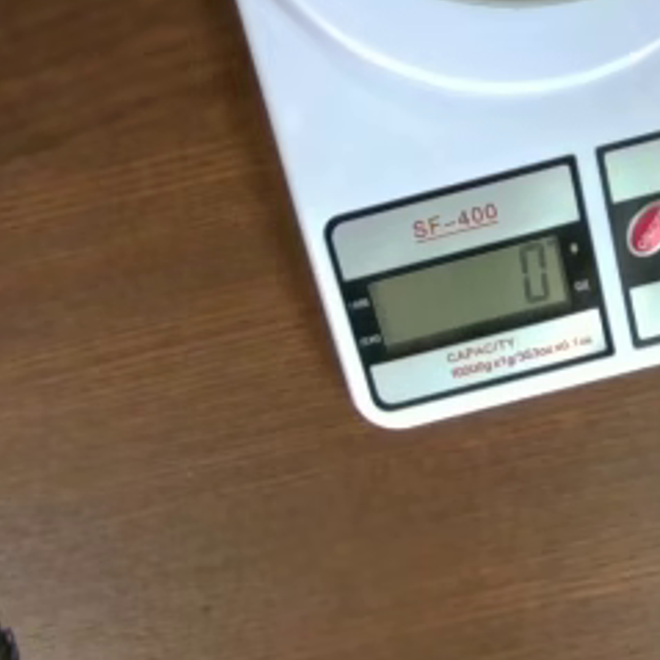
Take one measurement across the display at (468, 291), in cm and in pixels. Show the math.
Real size ≈ 5.1 cm
Opposite edges: (375, 314), (561, 270)
Size in pixels = √((561 - 375)² + (314 - 270)²) = 191 px
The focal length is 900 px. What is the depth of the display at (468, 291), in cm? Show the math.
Depth = focal length × real size / size in pixels = 900 × 5.1 / 191 = 24.0 cm
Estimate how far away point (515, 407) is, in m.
0.269
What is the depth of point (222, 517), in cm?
27.3
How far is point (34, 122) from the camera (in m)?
0.251
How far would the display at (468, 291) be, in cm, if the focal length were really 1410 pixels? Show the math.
Depth = focal length × real size / size in pixels = 1410 × 5.1 / 191 = 37.6 cm
